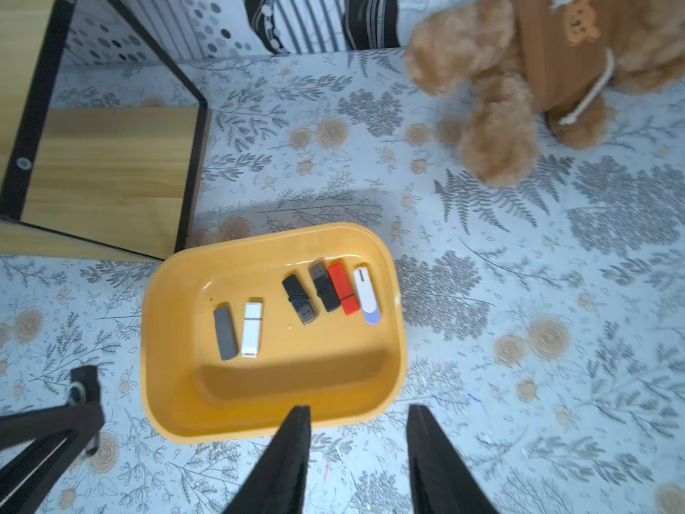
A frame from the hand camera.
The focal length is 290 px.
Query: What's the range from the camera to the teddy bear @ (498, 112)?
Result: ~242 millimetres
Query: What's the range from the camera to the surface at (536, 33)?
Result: ~252 millimetres
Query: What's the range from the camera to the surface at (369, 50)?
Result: ~387 millimetres
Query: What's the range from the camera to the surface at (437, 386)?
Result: ~294 millimetres
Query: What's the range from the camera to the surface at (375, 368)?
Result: ~304 millimetres
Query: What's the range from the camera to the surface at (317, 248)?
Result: ~316 millimetres
